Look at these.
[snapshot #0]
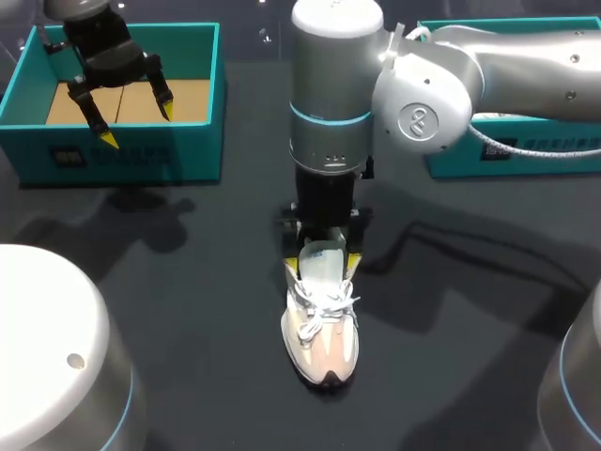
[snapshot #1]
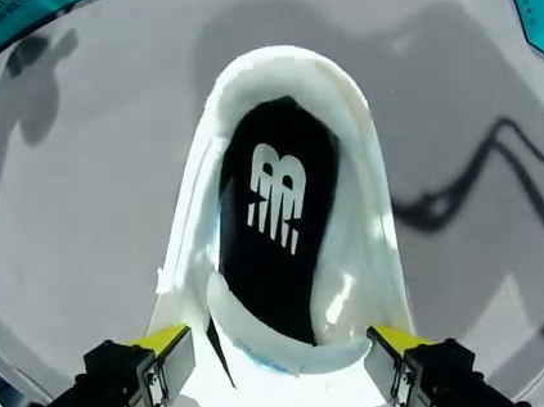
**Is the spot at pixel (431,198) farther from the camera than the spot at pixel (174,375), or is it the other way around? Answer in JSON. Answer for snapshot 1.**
{"value": "spot at pixel (431,198)"}

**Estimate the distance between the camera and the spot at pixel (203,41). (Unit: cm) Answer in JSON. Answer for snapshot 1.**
{"value_cm": 17.8}

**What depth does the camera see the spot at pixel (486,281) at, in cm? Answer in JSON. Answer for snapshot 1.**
{"value_cm": 17.8}

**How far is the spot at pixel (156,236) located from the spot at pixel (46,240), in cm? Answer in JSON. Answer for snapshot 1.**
{"value_cm": 14.3}

